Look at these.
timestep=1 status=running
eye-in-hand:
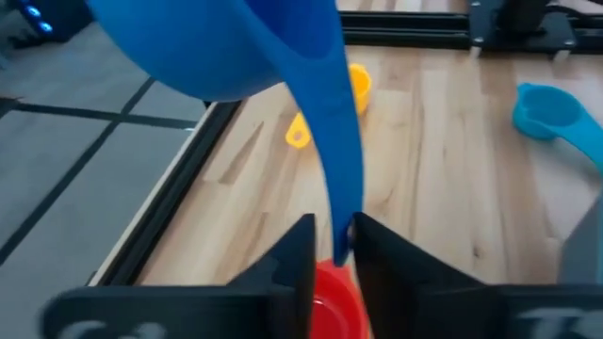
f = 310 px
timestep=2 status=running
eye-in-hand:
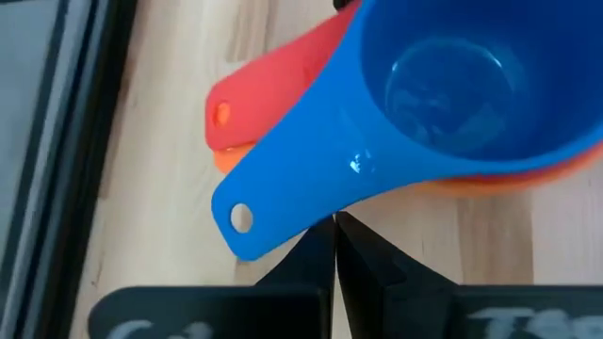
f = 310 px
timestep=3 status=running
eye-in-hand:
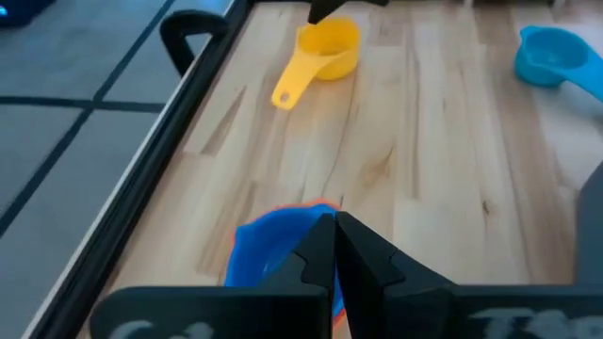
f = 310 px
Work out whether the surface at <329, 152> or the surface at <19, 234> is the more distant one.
the surface at <19, 234>
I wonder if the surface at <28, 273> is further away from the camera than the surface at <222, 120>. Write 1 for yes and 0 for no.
1
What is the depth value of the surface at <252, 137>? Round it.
33 cm
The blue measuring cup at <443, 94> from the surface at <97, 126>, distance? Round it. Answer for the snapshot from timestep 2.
19 cm
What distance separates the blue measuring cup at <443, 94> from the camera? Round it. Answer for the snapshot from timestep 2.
11 cm
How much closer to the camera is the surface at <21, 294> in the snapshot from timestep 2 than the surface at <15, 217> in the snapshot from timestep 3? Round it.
109 cm
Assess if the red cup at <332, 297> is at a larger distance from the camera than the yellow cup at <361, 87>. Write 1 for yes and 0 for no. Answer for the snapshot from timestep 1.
0
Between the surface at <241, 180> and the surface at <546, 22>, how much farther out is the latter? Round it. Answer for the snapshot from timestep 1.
10 cm
